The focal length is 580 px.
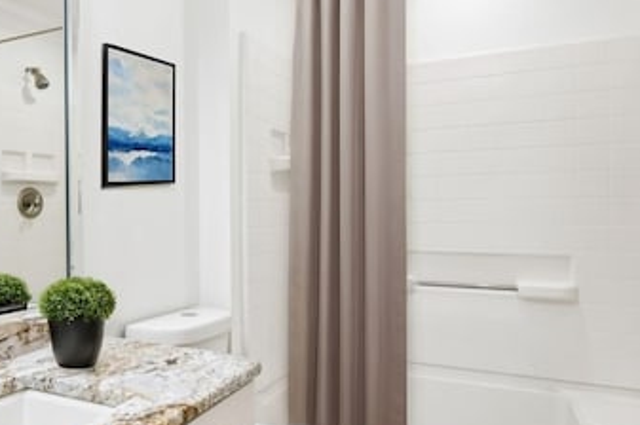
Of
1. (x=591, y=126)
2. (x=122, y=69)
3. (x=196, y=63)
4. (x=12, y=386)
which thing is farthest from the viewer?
(x=591, y=126)

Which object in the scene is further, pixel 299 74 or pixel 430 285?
pixel 430 285

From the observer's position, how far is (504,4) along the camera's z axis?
2992 mm

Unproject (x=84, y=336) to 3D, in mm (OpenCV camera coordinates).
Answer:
(-551, 291, 1272)

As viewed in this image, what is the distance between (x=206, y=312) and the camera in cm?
211

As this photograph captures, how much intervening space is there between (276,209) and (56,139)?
1.12 metres

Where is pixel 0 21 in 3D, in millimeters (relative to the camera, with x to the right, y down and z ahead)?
(-805, -485, 1347)

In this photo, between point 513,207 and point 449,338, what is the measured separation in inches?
27.3

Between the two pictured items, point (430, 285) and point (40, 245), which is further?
point (430, 285)

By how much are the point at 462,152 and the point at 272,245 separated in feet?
3.64

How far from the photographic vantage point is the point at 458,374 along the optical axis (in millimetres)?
2926

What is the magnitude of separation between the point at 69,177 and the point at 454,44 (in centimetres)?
214

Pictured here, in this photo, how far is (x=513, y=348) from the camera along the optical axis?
9.41 ft

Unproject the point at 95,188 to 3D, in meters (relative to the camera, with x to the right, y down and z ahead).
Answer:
(-0.69, -0.07, 1.70)

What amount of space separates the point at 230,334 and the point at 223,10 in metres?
1.24

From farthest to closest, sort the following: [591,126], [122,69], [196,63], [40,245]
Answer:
1. [591,126]
2. [196,63]
3. [122,69]
4. [40,245]

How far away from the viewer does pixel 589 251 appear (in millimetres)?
2814

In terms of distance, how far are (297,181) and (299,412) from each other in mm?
936

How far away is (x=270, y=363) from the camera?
2398 millimetres

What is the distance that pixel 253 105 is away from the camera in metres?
2.31

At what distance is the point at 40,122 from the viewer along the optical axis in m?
1.48

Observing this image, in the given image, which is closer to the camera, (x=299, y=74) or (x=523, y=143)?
(x=299, y=74)

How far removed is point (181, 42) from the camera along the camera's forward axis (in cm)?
217
